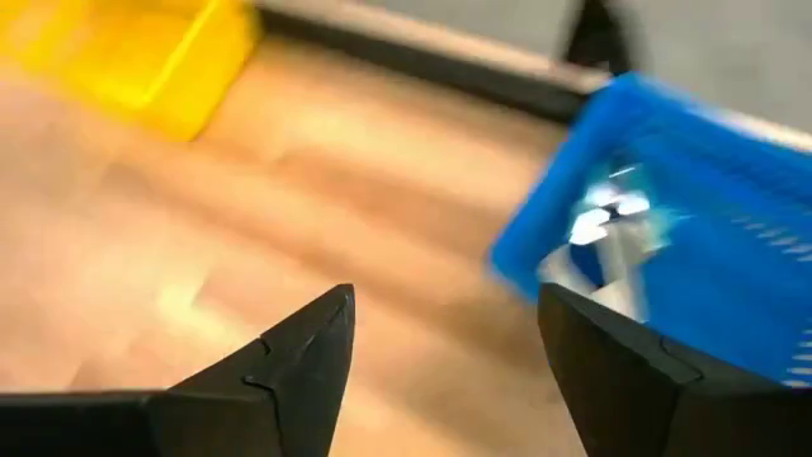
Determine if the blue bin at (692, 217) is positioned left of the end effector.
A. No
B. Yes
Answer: A. No
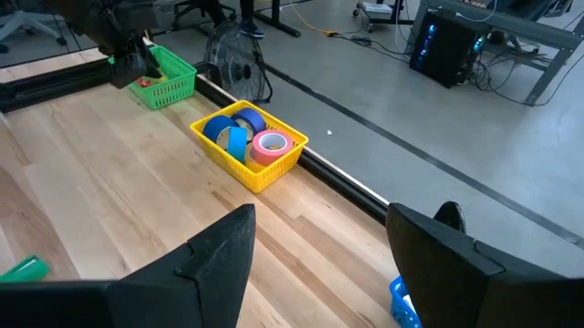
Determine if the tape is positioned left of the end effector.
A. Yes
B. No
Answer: A. Yes
